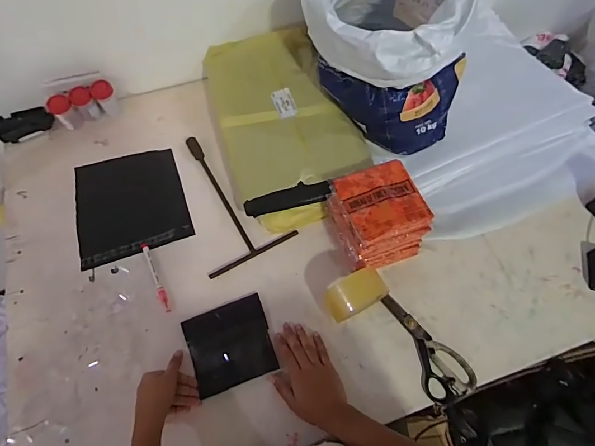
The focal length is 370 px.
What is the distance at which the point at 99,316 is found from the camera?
64.1 centimetres

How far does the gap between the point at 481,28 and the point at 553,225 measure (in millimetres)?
569

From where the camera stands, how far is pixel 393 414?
0.59 m

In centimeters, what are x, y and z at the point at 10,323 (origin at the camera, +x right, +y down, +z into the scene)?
(-49.2, 17.3, 63.7)

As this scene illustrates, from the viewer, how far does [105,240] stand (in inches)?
27.79

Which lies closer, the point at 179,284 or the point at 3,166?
the point at 179,284

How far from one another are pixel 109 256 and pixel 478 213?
705 millimetres

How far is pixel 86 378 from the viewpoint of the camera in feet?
1.97

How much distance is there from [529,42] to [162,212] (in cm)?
121.0

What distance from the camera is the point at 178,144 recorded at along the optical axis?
79.9 cm

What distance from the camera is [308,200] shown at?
684 mm

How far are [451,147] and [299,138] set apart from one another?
0.33 m

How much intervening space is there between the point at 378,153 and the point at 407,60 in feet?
0.77

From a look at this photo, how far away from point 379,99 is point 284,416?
556mm

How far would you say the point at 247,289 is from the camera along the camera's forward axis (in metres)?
0.67

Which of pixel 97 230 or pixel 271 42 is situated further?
pixel 271 42

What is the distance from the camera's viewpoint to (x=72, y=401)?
0.59 meters

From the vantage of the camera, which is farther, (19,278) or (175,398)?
(19,278)

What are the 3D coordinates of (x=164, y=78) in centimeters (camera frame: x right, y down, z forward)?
(-31.2, -33.8, 87.1)

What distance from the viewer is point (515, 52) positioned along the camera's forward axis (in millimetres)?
872

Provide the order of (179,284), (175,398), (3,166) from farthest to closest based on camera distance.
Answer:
(3,166) > (179,284) > (175,398)

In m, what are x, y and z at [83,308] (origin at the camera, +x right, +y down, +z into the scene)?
(-0.372, 0.149, 0.645)

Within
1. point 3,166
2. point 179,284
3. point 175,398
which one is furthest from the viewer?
point 3,166
